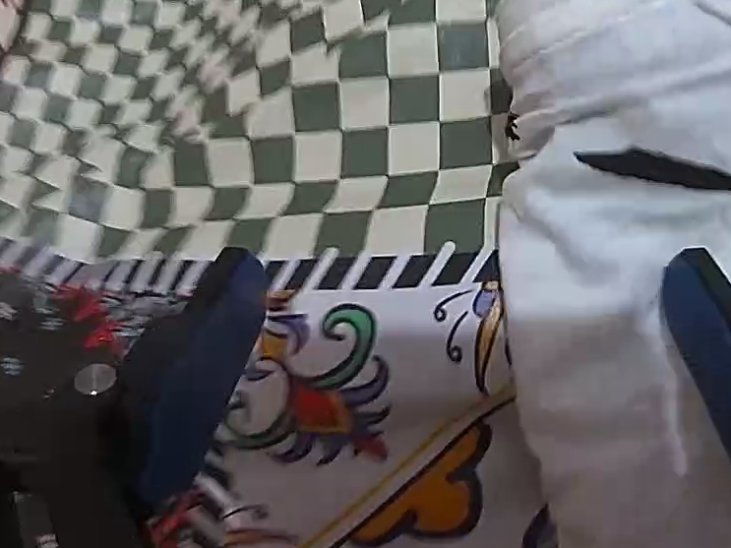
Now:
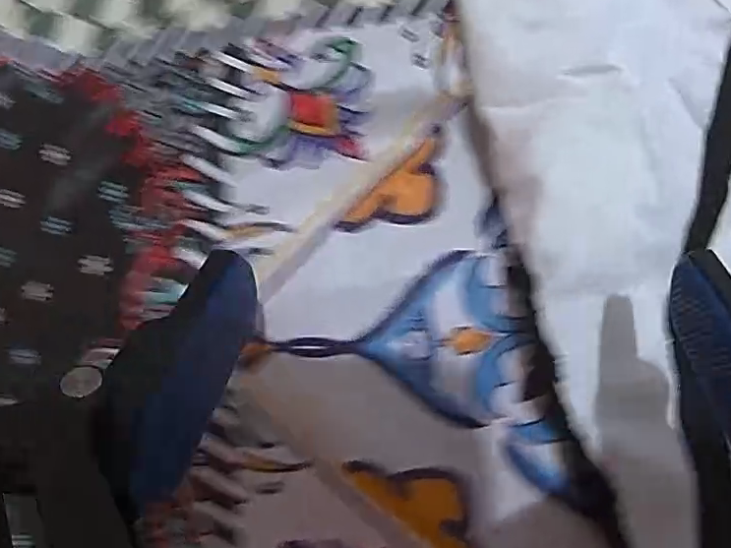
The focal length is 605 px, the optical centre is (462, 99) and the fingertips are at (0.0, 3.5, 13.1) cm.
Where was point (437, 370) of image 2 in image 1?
out of view
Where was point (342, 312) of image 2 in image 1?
out of view
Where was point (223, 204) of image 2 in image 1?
[223, 495]
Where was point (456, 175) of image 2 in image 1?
[494, 484]
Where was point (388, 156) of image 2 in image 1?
[414, 458]
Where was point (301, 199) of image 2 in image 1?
[308, 505]
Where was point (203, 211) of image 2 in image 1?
[201, 501]
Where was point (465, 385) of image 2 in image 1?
out of view
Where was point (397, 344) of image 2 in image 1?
out of view
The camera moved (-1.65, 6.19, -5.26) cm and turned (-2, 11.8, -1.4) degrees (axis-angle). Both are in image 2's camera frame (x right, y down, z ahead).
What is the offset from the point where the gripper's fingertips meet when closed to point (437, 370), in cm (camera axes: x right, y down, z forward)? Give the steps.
Match in image 1: out of view, so can't triangulate
Depth ≈ 14.1 cm
Right of the camera ≈ -0.6 cm
Down from the camera ≈ 6.8 cm
Offset = (right, down, depth) - fingertips = (-0.6, 6.8, 14.1) - (0.0, 3.5, 13.1) = (-0.6, 3.3, 1.0) cm
Between the fingers? no
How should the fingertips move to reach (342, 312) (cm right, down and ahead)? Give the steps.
Match in image 1: out of view, so can't triangulate
Depth ≈ 14.6 cm
Right of the camera ≈ -3.1 cm
Down from the camera ≈ 5.5 cm
Offset = (right, down, depth) - fingertips = (-3.1, 5.5, 14.6) - (0.0, 3.5, 13.1) = (-3.1, 2.0, 1.5) cm
Between the fingers? no
